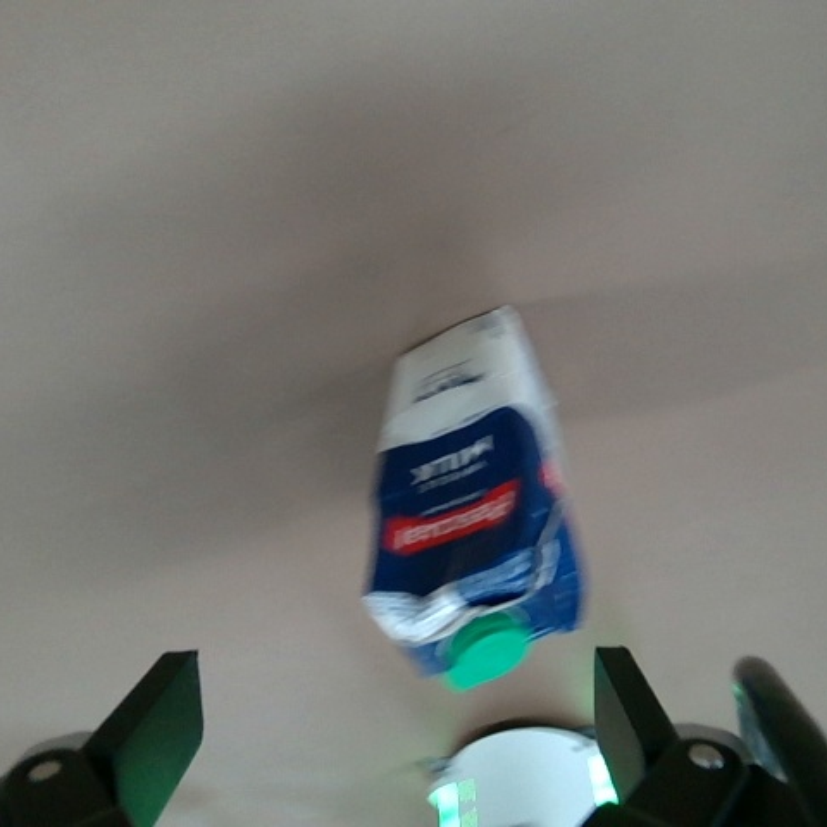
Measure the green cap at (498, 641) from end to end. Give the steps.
Physical size ≈ 3.2 cm
Edge pixels: (450, 666), (525, 629)
Apparent size = √((525 - 450)² + (666 - 629)²) = 84 px
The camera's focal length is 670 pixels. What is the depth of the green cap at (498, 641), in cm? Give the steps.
Depth = focal length × physical size / apparent size = 670 × 3.2 / 84 = 25.5 cm
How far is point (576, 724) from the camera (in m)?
0.62
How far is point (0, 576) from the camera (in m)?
0.51
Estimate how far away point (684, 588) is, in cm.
52.1
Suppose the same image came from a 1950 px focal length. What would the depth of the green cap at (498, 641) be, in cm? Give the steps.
Depth = focal length × physical size / apparent size = 1950 × 3.2 / 84 = 74.3 cm
